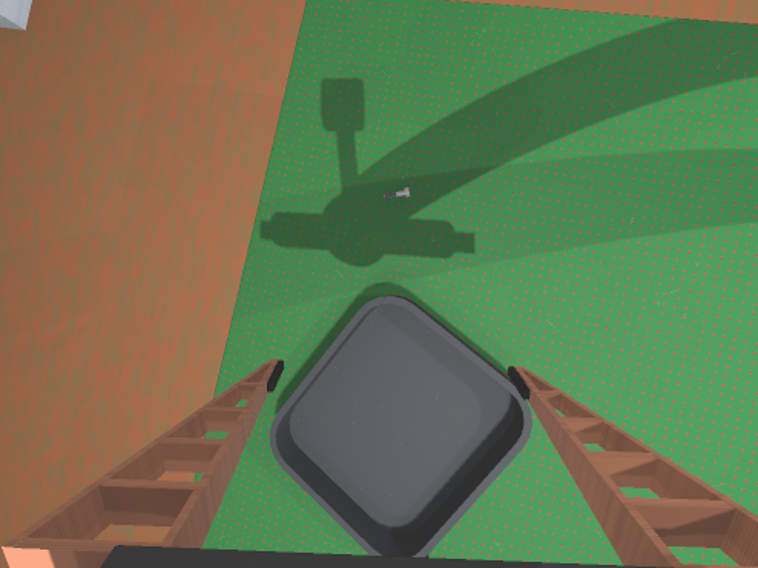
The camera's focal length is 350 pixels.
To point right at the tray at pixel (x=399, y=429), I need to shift 1.6 cm to the right and 16.4 cm down.
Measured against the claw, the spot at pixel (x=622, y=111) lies right.
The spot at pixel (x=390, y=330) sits 20.0 cm from the gripper's fingertips.
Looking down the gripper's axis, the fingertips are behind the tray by 15.4 cm.
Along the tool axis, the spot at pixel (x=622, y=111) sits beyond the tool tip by 22.2 cm.
